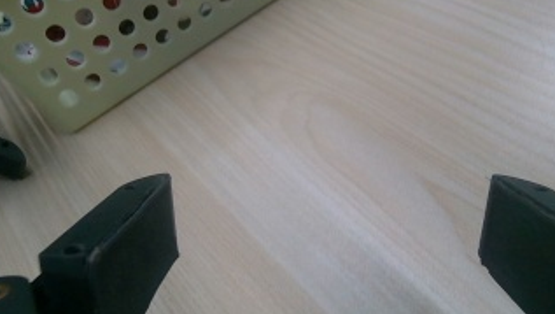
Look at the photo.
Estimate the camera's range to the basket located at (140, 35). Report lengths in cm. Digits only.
20.8
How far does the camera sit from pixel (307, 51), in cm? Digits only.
22.4
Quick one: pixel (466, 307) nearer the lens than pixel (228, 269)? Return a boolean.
true
